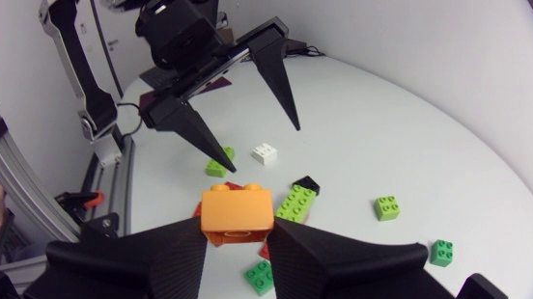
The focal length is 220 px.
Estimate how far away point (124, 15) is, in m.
1.97
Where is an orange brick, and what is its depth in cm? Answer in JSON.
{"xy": [237, 209], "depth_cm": 9.9}
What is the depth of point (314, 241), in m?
0.06
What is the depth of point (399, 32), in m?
0.51
